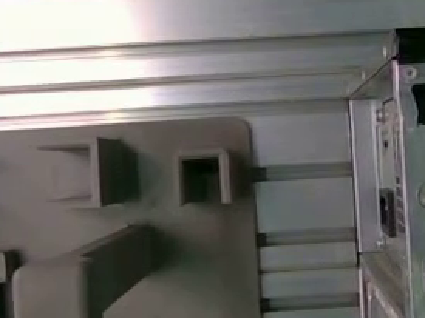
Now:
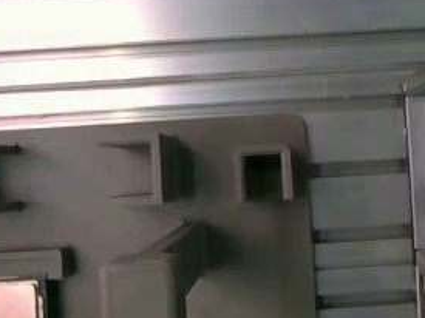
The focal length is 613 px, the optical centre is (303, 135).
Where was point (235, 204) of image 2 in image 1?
[176, 207]
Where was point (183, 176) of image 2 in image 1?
[127, 180]
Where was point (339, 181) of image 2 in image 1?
[285, 184]
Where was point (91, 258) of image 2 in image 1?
[34, 262]
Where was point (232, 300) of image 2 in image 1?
[177, 302]
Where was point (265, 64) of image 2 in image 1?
[211, 67]
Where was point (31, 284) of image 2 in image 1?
out of view
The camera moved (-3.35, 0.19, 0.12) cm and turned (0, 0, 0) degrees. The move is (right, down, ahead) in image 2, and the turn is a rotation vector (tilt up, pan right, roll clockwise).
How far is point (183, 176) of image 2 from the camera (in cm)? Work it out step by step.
Match in image 1: (127, 180)
Lens distortion: small
With the camera's turn undone = (127, 180) rotated by (0, 0, 0) degrees = (127, 180)
Disparity in x = 127 − 183 = -56 px
Pixels from centre = 127 − 303 = -176 px
Depth = (focal length × move right − pixels from centre × move ahead) / disparity = (613 × (-3.35) − (-176) × 0.12) / (-56) = (-2053.55 − (-21.12)) / (-56) = -2032.43 / (-56) = 36.3 cm
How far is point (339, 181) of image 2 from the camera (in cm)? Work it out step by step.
Match in image 1: (285, 184)
Lens distortion: small
With the camera's turn undone = (285, 184) rotated by (0, 0, 0) degrees = (285, 184)
Disparity in x = 285 − 339 = -54 px
Pixels from centre = 285 − 303 = -18 px
Depth = (focal length × move right − pixels from centre × move ahead) / disparity = (613 × (-3.35) − (-18) × 0.12) / (-54) = (-2053.55 − (-2.16)) / (-54) = -2051.39 / (-54) = 38.0 cm
